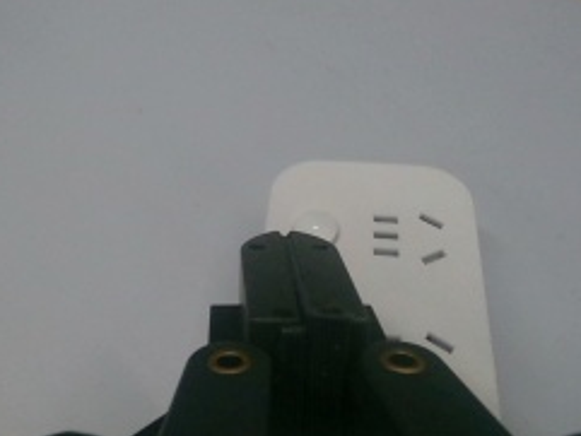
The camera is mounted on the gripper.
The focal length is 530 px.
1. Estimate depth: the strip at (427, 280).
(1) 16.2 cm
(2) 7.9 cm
(1) 16.2 cm
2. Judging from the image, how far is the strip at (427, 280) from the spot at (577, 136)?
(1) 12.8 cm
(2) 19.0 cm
(1) 12.8 cm
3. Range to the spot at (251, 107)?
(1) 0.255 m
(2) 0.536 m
(1) 0.255 m
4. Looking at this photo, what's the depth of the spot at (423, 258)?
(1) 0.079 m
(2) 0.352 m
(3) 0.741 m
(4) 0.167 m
(4) 0.167 m
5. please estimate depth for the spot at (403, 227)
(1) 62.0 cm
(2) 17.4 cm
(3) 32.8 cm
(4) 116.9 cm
(2) 17.4 cm
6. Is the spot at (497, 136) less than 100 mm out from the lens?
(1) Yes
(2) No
(2) No
